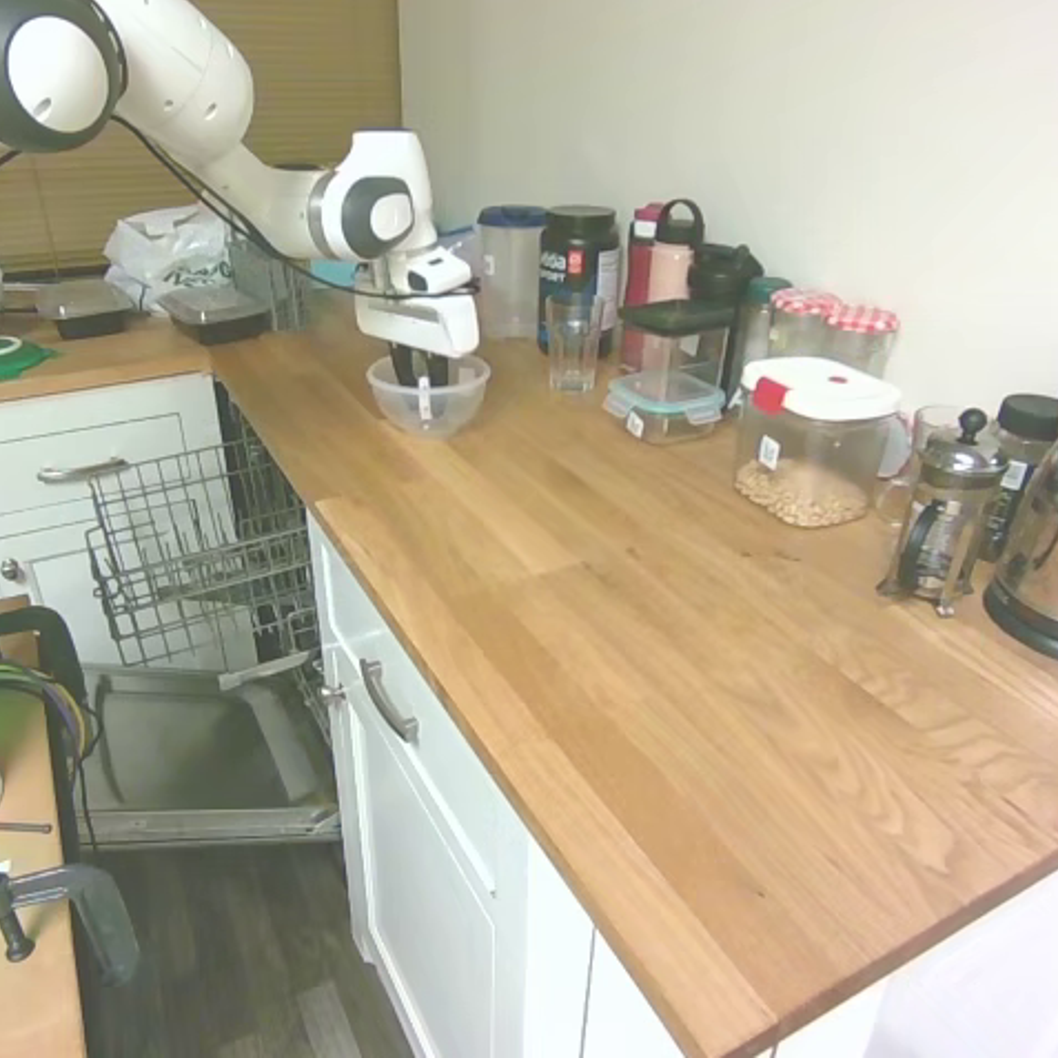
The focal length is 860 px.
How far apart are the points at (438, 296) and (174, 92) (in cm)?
37.5
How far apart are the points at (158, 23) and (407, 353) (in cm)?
52.0
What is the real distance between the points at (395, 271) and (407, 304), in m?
0.057
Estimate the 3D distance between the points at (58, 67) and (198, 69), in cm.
16.0
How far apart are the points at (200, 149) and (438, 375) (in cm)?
41.0
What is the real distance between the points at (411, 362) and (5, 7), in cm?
64.6
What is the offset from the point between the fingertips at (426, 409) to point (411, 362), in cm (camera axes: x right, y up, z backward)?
-2.0, 6.0, 1.2
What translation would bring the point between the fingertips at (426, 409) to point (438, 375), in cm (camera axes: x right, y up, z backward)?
1.8, 3.4, 6.2
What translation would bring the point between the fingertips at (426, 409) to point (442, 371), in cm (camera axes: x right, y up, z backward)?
2.4, 4.0, 6.0
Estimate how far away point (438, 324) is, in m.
1.032
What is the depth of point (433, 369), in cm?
108.9
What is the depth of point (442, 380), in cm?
110.4
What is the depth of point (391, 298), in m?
1.053
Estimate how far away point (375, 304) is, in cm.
110.9
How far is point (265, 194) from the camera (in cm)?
94.3
